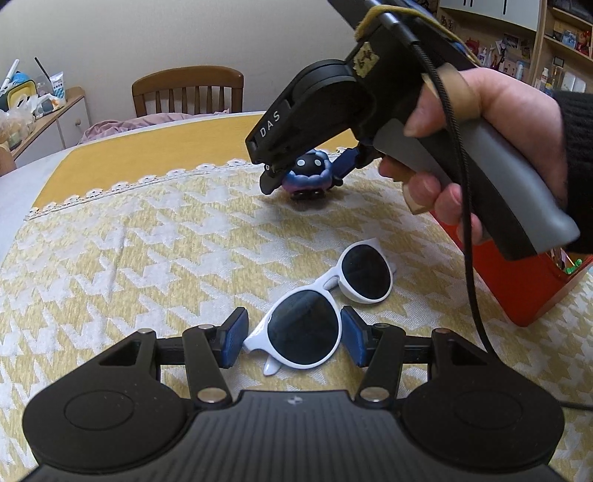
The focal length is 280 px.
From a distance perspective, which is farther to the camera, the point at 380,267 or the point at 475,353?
the point at 380,267

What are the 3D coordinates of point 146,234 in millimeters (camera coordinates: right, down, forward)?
(-126, -11, 214)

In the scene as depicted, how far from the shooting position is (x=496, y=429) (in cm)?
3.8

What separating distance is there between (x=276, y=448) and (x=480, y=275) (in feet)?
0.770

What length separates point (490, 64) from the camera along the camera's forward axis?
1537 mm

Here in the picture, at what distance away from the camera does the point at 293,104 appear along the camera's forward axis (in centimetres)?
13.7

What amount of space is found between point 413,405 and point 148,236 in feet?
0.738

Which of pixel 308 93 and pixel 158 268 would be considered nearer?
pixel 308 93

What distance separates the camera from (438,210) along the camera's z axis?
0.426 ft

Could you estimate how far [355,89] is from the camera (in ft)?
0.416

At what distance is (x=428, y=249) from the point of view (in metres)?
0.226

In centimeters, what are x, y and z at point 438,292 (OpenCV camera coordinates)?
(11.1, 3.5, 19.1)

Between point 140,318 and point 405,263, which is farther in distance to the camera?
point 405,263

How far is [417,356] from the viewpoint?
3.68 inches

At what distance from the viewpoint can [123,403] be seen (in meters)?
0.049

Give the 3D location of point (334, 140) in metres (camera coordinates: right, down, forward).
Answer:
(0.058, -0.151, 0.369)

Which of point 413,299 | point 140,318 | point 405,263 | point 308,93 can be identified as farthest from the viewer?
point 405,263

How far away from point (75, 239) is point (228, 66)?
989mm

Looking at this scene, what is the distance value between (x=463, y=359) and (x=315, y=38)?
1.240m

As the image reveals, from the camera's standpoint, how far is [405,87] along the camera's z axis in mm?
118

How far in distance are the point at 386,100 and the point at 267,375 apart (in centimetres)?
16.4

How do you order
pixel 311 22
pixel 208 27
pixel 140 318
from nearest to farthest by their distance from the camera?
pixel 140 318 → pixel 208 27 → pixel 311 22

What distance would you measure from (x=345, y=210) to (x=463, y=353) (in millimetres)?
193
